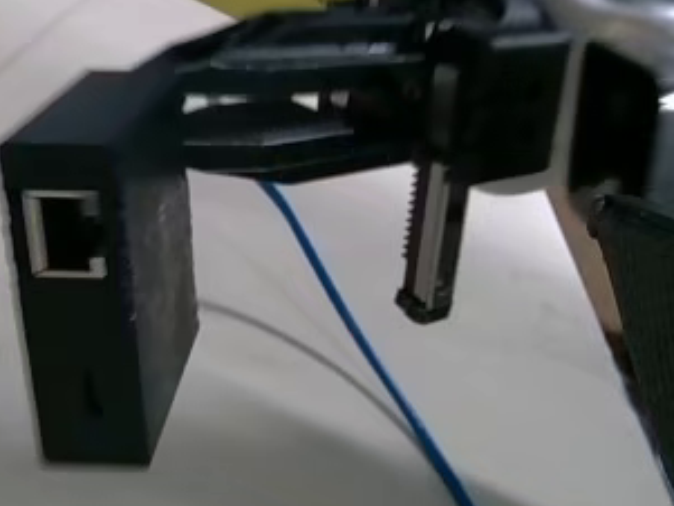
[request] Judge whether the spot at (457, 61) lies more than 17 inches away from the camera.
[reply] no
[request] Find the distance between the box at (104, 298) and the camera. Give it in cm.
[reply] 13.1 centimeters, roughly.
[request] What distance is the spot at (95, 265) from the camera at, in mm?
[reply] About 129 millimeters.
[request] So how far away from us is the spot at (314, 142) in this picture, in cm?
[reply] Depth: 18.1 centimeters.
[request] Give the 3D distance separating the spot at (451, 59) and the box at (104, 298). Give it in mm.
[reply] Estimated: 88 millimeters.
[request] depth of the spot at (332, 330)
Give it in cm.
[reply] Its depth is about 40.2 centimeters.
